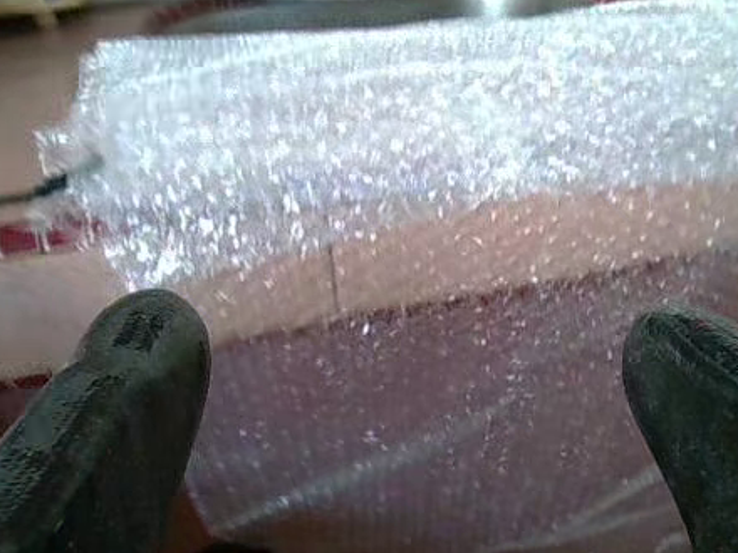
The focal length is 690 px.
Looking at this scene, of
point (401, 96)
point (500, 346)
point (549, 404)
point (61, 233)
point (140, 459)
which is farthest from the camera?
point (549, 404)

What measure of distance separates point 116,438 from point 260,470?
13.69 inches

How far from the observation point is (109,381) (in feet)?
0.245

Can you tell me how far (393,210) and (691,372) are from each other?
0.719ft

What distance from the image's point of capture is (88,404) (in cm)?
7.0

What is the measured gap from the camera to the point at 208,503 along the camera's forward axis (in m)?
0.408

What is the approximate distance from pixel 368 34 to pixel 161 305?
345 mm

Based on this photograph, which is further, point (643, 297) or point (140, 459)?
point (643, 297)

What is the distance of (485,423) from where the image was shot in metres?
0.420

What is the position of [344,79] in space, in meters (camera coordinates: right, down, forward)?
(-0.013, -0.101, 0.349)

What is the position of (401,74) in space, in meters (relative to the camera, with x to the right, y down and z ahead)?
(0.017, -0.103, 0.348)

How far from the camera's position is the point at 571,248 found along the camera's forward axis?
330 millimetres

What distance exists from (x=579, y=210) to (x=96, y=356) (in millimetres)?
270

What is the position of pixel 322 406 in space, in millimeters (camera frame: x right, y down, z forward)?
(-26, 73, 376)

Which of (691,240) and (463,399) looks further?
(463,399)

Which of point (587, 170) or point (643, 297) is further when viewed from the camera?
point (643, 297)

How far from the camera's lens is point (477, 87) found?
1.084 feet

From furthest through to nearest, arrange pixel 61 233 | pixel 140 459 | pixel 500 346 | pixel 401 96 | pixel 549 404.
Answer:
pixel 549 404, pixel 500 346, pixel 401 96, pixel 61 233, pixel 140 459

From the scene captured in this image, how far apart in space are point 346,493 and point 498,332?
160mm

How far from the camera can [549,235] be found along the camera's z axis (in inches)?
12.64

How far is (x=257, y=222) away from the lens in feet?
0.950

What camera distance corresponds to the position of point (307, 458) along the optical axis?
404 millimetres

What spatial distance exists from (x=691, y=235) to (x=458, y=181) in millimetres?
133
